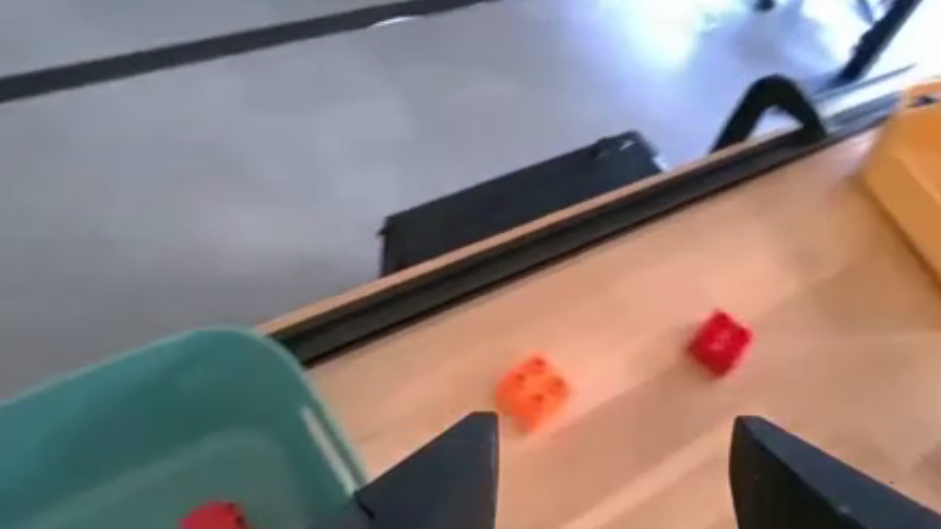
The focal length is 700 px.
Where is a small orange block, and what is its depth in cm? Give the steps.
Position in the image: (534, 393)
Edge pixels: (511, 414), (554, 370)
Span in pixels = √((554 − 511)² + (414 − 370)²) = 62 px
Actual span ≈ 3.6 cm
Distance = focal length × actual span ÷ span in pixels = 700 × 3.6 ÷ 62 = 40.6 cm
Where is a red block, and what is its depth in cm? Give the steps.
Position in the image: (721, 341)
Edge pixels: (704, 364), (735, 321)
Span in pixels = √((735 − 704)² + (364 − 321)²) = 53 px
Actual span ≈ 3.6 cm
Distance = focal length × actual span ÷ span in pixels = 700 × 3.6 ÷ 53 = 47.5 cm
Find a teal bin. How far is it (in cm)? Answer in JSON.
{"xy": [48, 485], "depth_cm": 30.9}
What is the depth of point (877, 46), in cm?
236.6
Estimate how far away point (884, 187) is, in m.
0.583
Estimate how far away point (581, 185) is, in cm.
103.1
